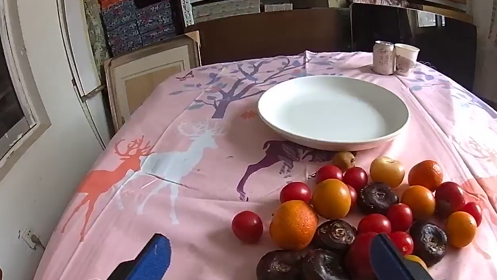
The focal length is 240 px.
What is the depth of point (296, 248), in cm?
20.5
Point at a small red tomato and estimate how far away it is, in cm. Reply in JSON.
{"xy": [247, 226], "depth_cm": 22.3}
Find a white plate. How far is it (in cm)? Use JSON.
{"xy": [322, 112], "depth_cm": 42.1}
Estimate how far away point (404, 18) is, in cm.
104.3
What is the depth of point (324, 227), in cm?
21.6
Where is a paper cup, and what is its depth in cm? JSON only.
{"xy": [405, 53], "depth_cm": 53.6}
